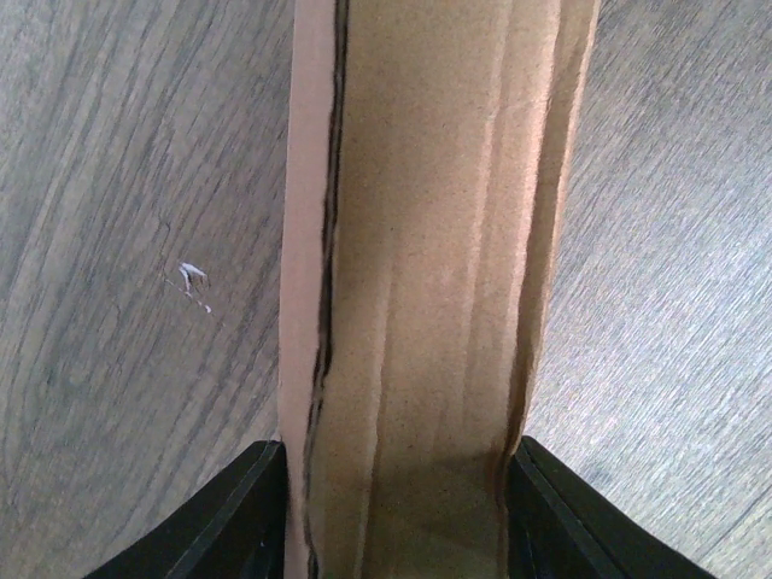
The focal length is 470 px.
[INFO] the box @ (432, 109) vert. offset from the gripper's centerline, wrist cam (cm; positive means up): 6.6
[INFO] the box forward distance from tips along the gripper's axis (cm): 0.9
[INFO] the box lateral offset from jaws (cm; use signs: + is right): 0.6
